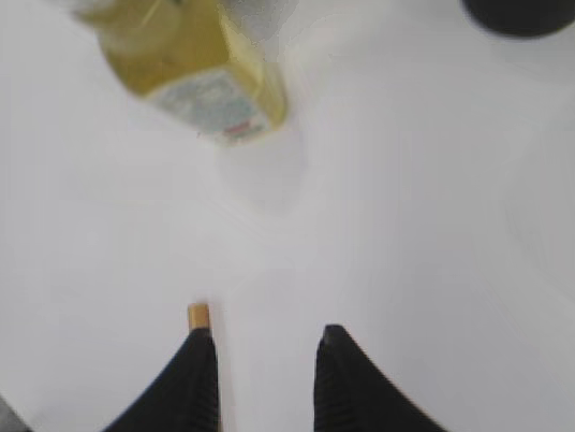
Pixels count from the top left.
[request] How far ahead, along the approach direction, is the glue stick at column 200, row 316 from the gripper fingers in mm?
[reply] Roughly 199 millimetres.
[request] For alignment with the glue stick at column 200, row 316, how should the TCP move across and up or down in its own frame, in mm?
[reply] 38 millimetres left, 124 millimetres down.
